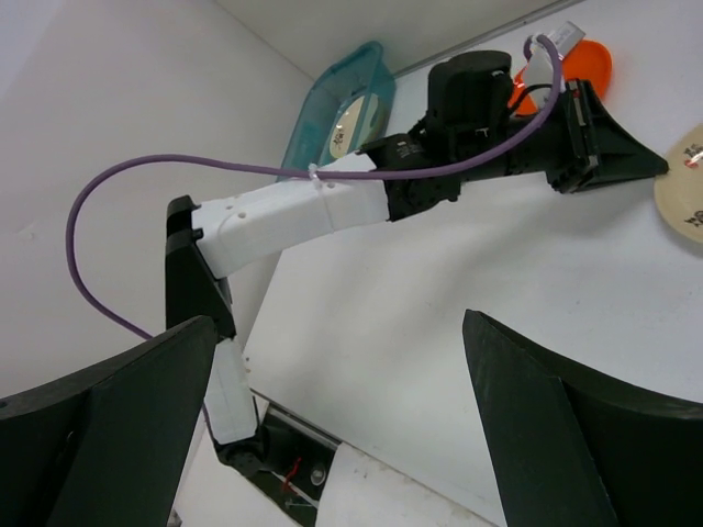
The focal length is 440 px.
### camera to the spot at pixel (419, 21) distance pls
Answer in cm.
It's about 79.6 cm away.

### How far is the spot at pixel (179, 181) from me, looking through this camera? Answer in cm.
Maybe 86.6 cm.

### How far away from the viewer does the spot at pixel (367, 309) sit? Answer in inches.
Roughly 27.1 in from the viewpoint.

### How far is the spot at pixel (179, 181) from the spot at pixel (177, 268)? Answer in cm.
Around 55.8 cm.

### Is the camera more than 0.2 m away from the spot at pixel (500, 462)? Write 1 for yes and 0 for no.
0

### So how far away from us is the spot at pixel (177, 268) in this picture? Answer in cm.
About 37.2 cm from the camera.

